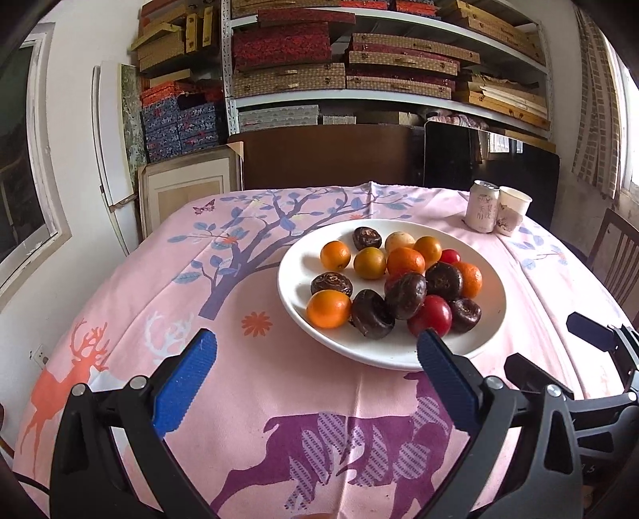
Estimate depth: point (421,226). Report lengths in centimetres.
Roughly 34.0 centimetres from the viewpoint.
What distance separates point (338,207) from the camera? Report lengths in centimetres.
That's 48.2 centimetres.
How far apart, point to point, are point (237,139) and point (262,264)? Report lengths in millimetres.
The distance is about 989 millimetres.
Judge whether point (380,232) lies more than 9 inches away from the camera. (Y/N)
Y
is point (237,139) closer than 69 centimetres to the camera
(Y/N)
N
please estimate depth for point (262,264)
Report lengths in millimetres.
Point (262,264) sits about 326 millimetres away.
